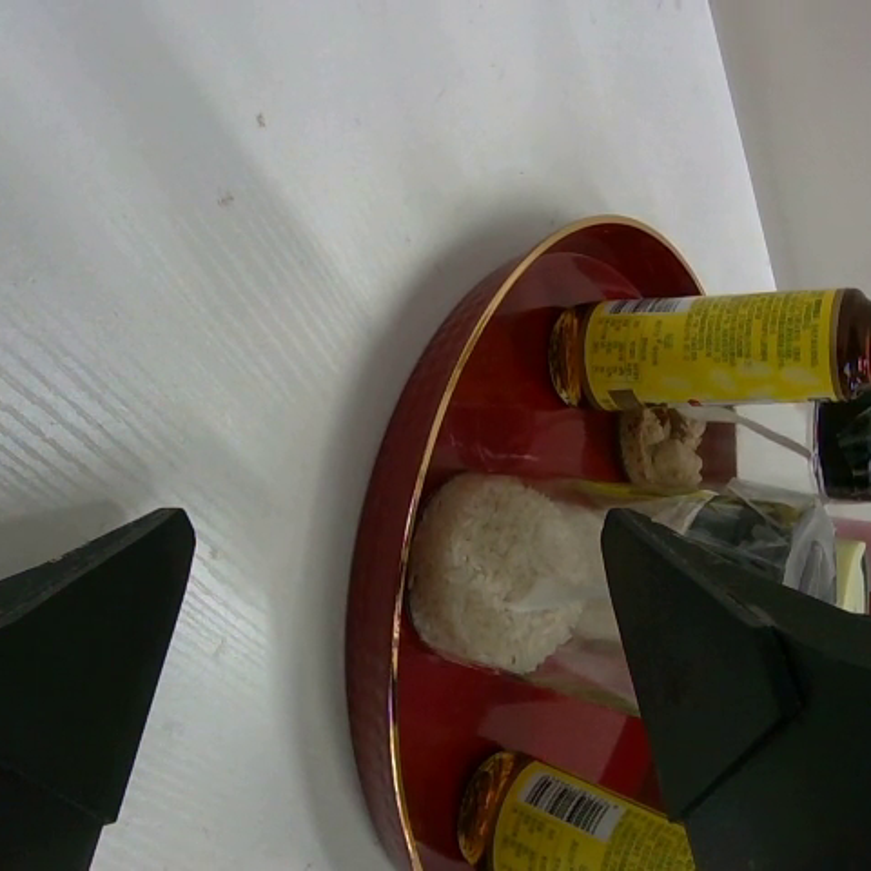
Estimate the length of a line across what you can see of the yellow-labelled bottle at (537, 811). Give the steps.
Actual span ≈ 6.4 cm
Edges: (461, 811), (650, 811)
Apparent span = 650 − 461 = 189 px
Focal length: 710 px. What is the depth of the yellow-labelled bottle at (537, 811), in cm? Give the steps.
Distance = focal length × actual span / apparent span = 710 × 6.4 / 189 = 24.0 cm
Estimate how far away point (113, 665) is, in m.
0.117
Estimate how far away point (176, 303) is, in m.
0.165
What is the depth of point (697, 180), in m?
0.411
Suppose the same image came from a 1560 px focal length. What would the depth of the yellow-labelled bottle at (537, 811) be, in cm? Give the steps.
Distance = focal length × actual span / apparent span = 1560 × 6.4 / 189 = 52.8 cm
